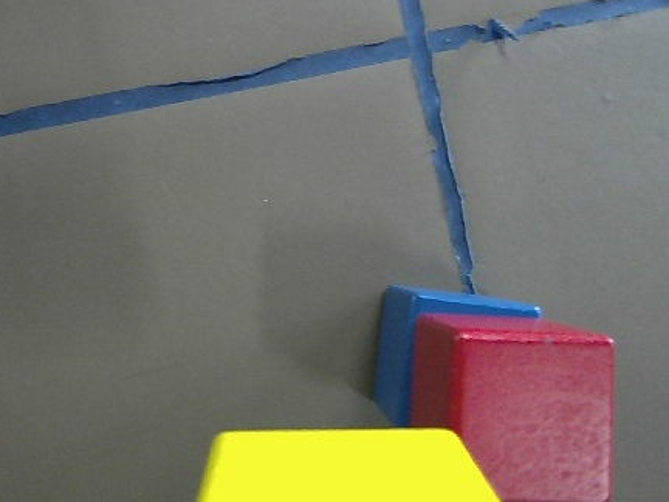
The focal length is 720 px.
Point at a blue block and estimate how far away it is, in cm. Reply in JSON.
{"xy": [404, 302], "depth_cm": 27.2}
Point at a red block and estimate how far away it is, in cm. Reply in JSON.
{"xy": [522, 386], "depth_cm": 20.9}
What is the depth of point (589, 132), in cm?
32.5
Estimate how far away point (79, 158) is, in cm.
30.7
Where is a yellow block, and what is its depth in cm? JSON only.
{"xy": [350, 484], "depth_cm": 12.7}
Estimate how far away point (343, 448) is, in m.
0.142
